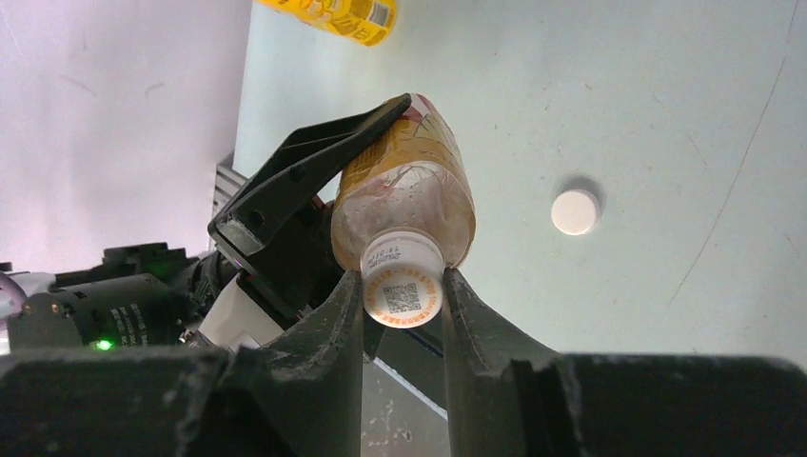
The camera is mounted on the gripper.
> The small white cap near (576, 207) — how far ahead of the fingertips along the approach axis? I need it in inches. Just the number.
6.1
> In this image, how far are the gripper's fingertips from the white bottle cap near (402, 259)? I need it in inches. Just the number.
0.6
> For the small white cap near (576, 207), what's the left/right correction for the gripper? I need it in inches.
right by 5.7
